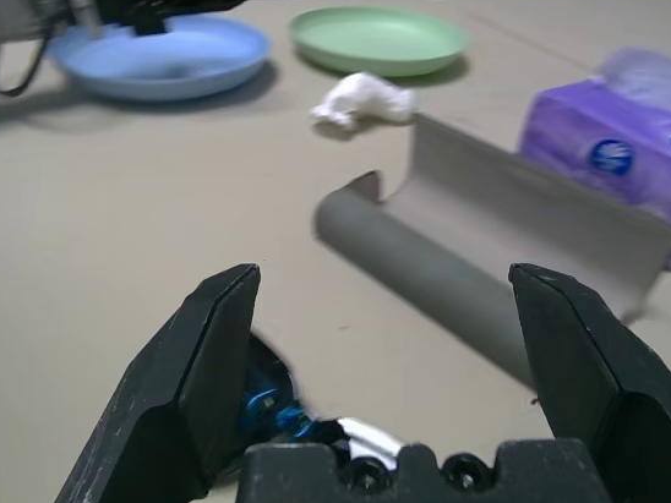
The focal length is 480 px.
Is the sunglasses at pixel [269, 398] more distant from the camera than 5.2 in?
yes
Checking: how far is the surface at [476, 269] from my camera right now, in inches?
8.7 in
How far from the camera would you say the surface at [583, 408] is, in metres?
0.087 m
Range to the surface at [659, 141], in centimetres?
26.0 cm
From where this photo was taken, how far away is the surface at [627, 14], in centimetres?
80.8 cm
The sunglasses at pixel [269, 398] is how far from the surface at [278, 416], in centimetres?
0.7 cm
